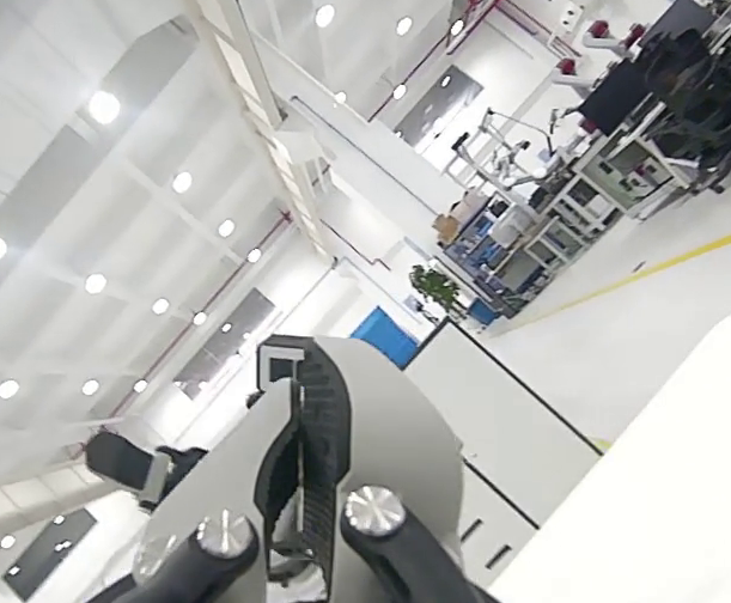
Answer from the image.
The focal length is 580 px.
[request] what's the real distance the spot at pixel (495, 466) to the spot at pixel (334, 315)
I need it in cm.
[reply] 386.6
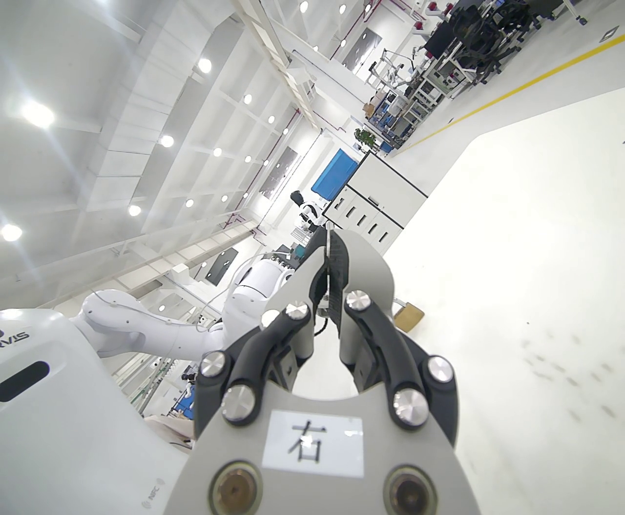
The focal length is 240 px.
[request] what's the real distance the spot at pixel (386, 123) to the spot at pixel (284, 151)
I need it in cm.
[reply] 270.6
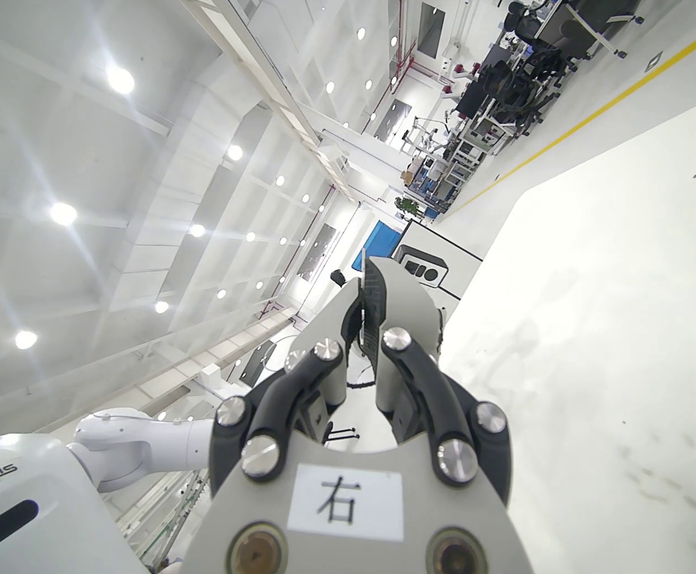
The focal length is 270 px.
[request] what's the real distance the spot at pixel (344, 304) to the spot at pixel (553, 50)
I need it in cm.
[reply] 487.2
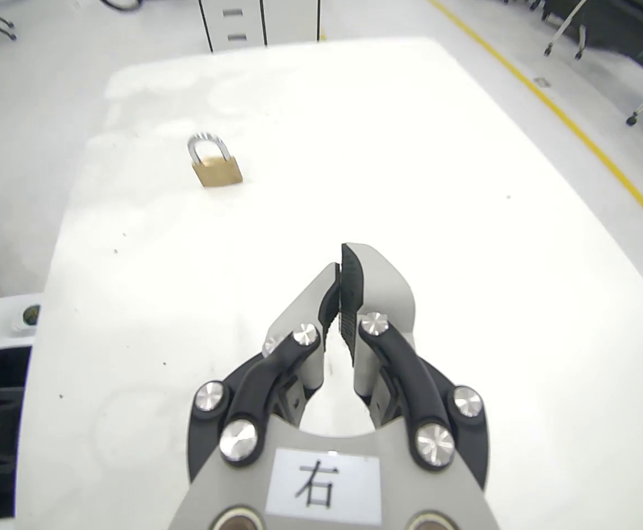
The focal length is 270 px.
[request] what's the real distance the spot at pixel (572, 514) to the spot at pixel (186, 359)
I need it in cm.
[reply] 30.2
